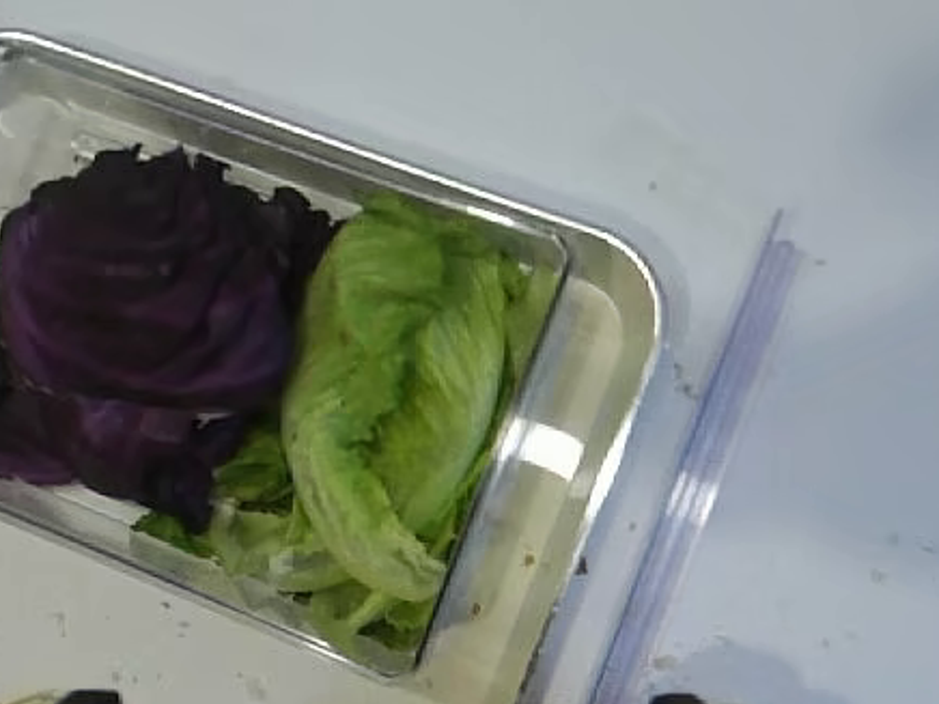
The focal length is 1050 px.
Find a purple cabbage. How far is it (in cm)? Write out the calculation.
Pixel: (145, 291)
Edge pixels: (88, 485), (189, 158)
Size in pixels = sqrt((189 - 88)**2 + (485 - 158)**2) = 342 px
True size ~ 10.8 cm
Depth = focal length * true size / size in pixels = 1050 * 10.8 / 342 = 33.2 cm
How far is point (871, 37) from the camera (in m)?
0.333
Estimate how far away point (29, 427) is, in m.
0.352
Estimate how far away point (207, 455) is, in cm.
32.4
